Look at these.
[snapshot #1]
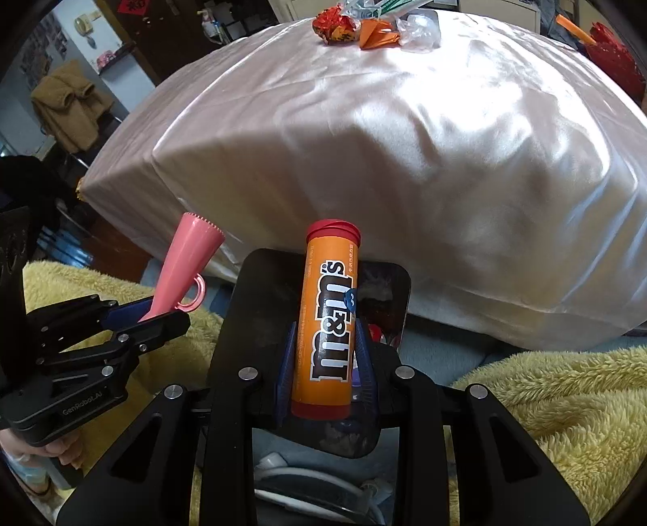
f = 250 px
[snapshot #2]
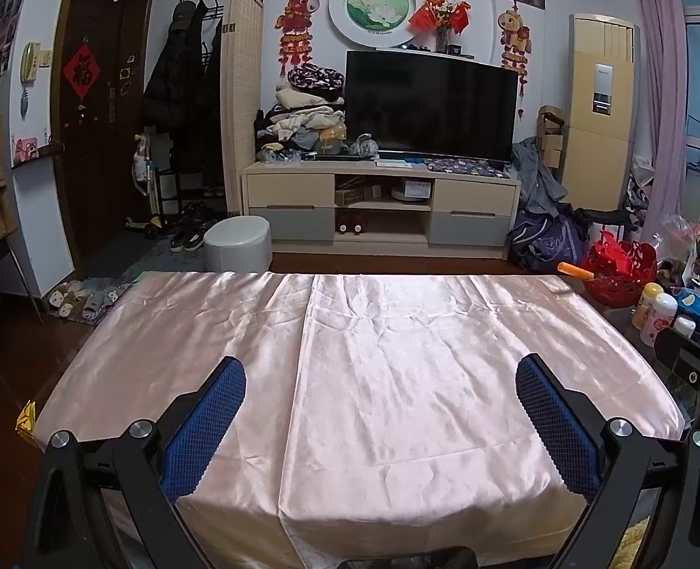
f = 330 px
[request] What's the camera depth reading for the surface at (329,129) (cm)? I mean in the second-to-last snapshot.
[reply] 12.3 centimetres
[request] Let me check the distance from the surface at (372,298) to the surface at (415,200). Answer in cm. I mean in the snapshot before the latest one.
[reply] 11.6 centimetres
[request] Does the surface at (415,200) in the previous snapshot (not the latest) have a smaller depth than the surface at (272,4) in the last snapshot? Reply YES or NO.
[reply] YES
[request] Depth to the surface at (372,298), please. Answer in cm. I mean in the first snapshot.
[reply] 23.4 centimetres
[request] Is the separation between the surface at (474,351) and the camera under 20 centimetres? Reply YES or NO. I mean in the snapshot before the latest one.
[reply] NO
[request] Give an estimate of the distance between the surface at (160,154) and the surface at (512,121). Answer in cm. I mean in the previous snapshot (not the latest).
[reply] 27.3 centimetres
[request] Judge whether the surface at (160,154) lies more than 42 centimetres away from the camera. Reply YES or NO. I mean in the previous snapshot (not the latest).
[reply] NO
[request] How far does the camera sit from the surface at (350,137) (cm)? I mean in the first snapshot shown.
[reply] 12.2 centimetres
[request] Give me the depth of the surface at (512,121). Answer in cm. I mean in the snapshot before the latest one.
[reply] 8.7 centimetres
